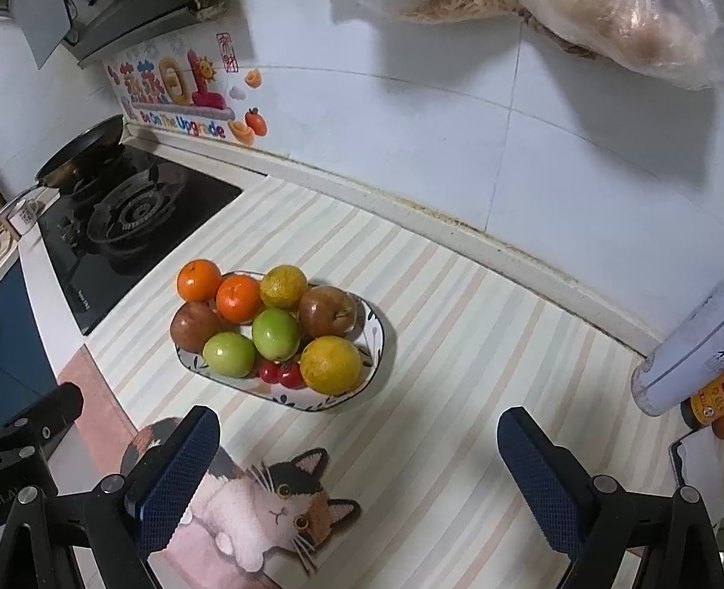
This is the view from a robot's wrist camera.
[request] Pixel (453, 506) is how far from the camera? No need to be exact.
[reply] Around 12 inches
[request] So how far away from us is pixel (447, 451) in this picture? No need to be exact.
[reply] Around 13 inches
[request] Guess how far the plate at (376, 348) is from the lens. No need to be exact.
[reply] Around 15 inches
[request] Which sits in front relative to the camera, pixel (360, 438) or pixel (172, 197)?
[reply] Pixel (360, 438)
